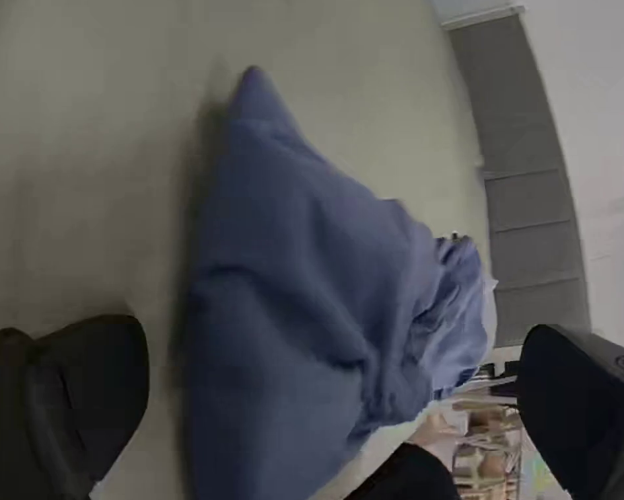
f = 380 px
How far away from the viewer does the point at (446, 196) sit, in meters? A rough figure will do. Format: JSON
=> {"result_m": 0.60}
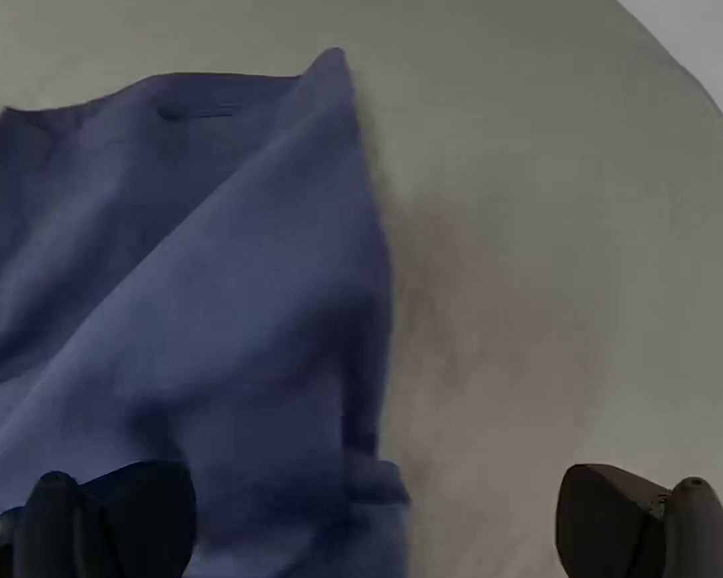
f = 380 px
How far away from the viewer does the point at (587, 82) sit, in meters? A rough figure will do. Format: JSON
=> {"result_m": 0.22}
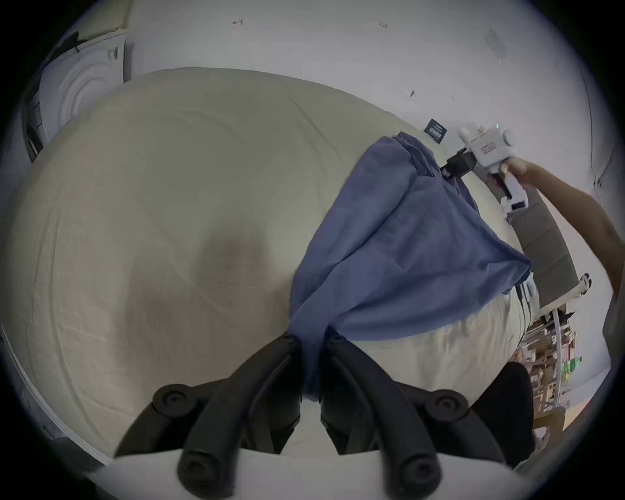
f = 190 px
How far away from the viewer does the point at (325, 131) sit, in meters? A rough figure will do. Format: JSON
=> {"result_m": 0.27}
